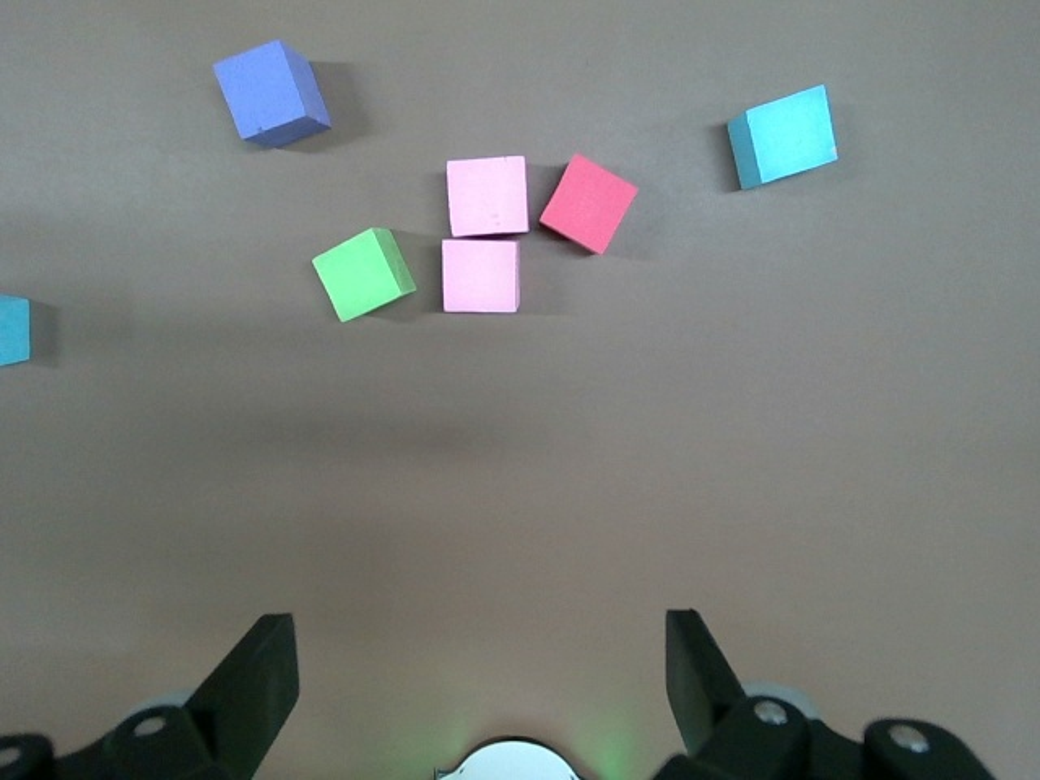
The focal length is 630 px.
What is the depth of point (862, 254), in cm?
56.4
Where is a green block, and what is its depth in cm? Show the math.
Pixel: (363, 272)
Edges: (326, 289), (400, 256)
Size in pixels = √((400 - 326)² + (289 - 256)²) = 81 px
True size ≈ 7.1 cm
Depth = focal length · true size / size in pixels = 630 · 7.1 / 81 = 55.2 cm
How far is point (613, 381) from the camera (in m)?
0.603
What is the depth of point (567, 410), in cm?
61.2
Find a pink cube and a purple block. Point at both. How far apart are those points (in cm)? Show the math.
Pink cube: at (590, 202), depth ≈ 51.2 cm
Purple block: at (268, 85), depth ≈ 49.8 cm
Gap across the image ≈ 27.3 cm
Depth gap = 51.2 - 49.8 = 1.4 cm
Distance = √(gap across the image² + depth gap²) = √(27.3² + 1.4²) = 27.3 cm
